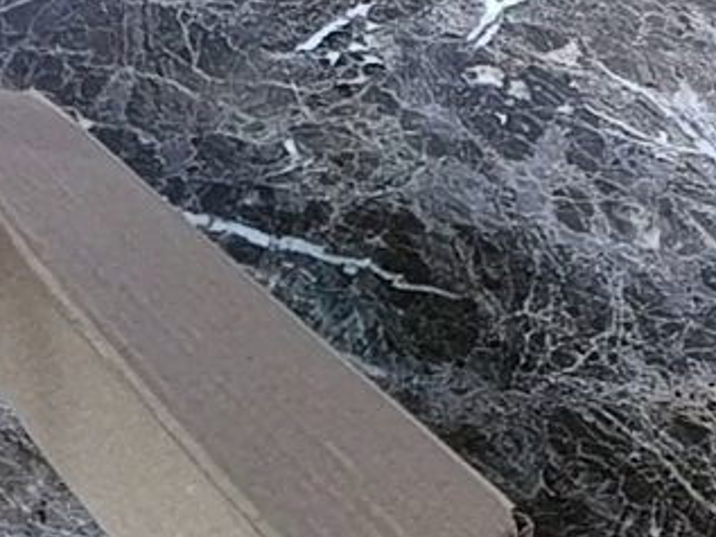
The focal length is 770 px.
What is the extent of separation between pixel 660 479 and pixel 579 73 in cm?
16.3

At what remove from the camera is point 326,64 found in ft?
1.025

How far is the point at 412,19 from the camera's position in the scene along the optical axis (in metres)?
0.320

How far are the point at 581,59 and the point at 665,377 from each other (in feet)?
0.453

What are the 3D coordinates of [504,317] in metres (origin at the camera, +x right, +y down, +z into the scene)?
(0.048, 0.016, 0.251)

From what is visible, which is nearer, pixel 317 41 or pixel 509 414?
pixel 509 414

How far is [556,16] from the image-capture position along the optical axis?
313 millimetres

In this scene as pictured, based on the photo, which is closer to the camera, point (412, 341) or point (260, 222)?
point (412, 341)

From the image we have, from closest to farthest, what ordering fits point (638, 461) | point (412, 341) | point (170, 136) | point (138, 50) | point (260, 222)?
point (638, 461)
point (412, 341)
point (260, 222)
point (170, 136)
point (138, 50)

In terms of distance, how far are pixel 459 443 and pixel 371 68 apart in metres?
0.157

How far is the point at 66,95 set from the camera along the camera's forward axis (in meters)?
0.323

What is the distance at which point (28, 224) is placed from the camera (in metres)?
0.149

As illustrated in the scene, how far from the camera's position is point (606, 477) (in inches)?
8.74

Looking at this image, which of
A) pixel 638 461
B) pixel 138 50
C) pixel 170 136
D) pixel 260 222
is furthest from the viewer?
pixel 138 50

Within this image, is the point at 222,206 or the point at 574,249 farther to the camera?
the point at 222,206

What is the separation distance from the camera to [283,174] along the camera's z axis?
288 millimetres

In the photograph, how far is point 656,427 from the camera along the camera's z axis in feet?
0.745

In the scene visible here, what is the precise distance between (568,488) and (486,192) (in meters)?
0.109

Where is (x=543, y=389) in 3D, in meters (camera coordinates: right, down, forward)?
(0.058, 0.038, 0.238)

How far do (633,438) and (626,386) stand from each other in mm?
17

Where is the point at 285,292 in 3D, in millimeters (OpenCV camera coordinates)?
(-25, 8, 264)

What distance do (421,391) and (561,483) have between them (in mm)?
53

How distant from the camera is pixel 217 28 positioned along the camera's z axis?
0.331 metres
